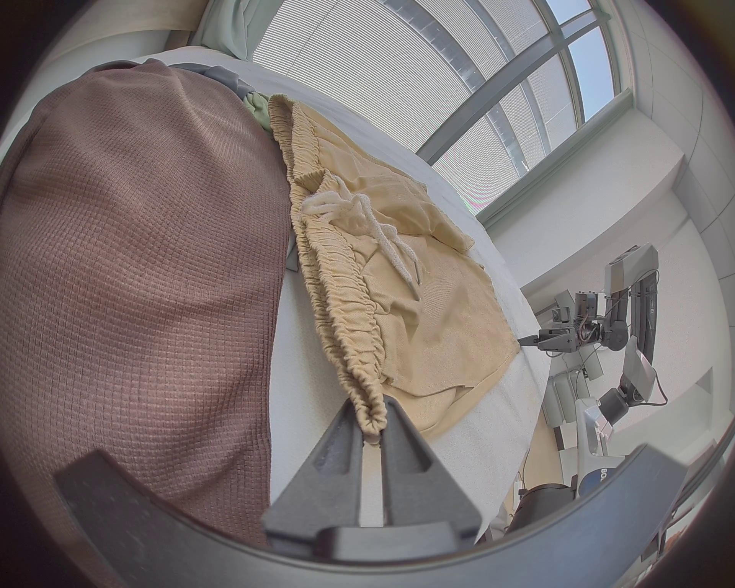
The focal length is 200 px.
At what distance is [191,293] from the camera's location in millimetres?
64

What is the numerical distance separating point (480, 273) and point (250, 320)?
1.537ft

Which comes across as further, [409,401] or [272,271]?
[409,401]

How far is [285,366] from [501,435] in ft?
0.881

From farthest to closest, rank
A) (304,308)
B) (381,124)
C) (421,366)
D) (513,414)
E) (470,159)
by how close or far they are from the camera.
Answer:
(470,159) > (381,124) > (513,414) > (421,366) > (304,308)

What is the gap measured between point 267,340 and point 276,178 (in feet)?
0.420

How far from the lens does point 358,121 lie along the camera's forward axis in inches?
26.01

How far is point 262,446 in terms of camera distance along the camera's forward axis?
0.067 m

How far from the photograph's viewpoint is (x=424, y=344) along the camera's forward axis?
17.2 centimetres

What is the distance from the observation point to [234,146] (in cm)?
10.9

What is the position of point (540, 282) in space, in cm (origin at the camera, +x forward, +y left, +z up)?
(168.9, -185.7, 12.4)

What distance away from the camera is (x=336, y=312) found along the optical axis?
91 millimetres

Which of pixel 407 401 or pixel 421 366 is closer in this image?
pixel 407 401

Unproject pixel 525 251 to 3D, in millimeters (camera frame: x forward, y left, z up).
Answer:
(1638, -1600, 433)

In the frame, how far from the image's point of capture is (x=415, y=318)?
0.461ft

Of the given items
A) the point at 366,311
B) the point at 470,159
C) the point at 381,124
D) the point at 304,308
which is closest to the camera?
the point at 366,311

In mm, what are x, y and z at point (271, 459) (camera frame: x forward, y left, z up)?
(70, 44, -77)

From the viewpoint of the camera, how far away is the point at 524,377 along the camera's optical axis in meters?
0.322

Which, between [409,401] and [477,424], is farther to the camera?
[477,424]

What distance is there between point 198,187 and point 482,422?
30.9 cm

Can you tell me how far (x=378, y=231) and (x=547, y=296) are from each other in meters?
2.700

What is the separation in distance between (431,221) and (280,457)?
1.031 feet

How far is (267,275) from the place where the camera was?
0.336ft
